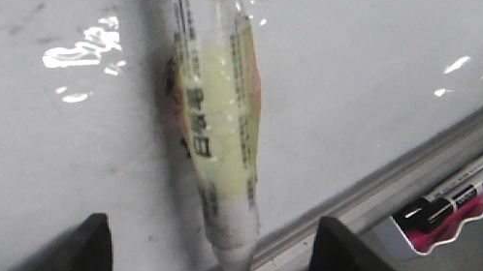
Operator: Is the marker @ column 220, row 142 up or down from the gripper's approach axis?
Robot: Up.
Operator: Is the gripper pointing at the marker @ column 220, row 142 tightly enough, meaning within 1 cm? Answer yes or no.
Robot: No.
